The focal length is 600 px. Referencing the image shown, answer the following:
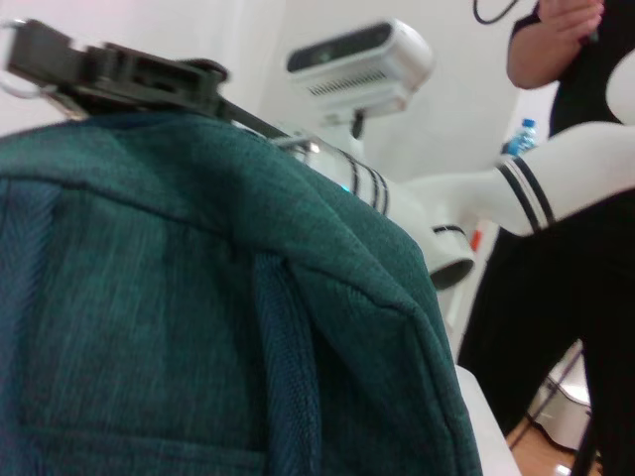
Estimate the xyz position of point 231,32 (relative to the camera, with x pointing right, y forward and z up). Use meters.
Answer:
(-0.151, 1.161, 0.399)

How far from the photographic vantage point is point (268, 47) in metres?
1.399

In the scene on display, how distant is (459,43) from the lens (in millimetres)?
1436

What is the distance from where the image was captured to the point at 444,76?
56.96 inches

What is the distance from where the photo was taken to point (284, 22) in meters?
1.390

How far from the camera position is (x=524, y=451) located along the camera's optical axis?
212.6cm

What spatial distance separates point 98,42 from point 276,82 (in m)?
0.709

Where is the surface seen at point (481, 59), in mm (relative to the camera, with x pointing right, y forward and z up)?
(406, 1451, 431)

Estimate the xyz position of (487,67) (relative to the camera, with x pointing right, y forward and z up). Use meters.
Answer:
(0.422, 1.456, 0.414)

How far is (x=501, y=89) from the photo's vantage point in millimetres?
1469

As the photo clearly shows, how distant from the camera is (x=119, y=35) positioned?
2.578 ft

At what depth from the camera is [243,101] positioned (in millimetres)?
1352

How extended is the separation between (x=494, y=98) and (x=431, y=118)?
16.3cm

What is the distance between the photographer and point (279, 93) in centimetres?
142.3
